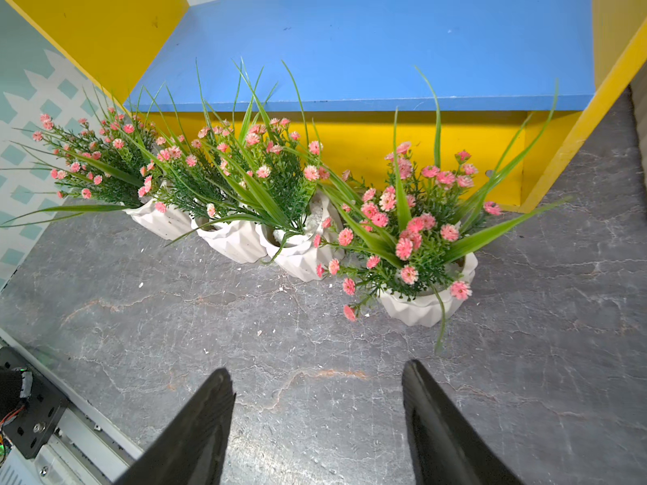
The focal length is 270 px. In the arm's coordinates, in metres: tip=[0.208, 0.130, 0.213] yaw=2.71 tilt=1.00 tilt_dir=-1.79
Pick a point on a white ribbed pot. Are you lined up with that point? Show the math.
White ribbed pot: at (418, 312)
Where the gripper would land if it went straight down: (375, 393)
Gap right in the image: about 0.049 m
Gap up in the image: about 0.057 m
Image right, in the arm's axes = (cos(yaw), sin(yaw)) = (cos(2.71), sin(2.71)) = (-0.908, 0.418)
Image up, in the arm's axes = (-sin(yaw), cos(yaw)) = (-0.418, -0.908)
Move = gap right * image right + gap up * image up = 0.049 * (-0.908, 0.418) + 0.057 * (-0.418, -0.908) = (-0.068, -0.031) m
Target = tip + move = (0.208, 0.130) + (-0.068, -0.031) = (0.140, 0.099) m
Length of the move = sqrt((-0.068)^2 + (-0.031)^2) = 0.075 m
Lined up (within 0.02 m)? 0.075 >= 0.02, so no
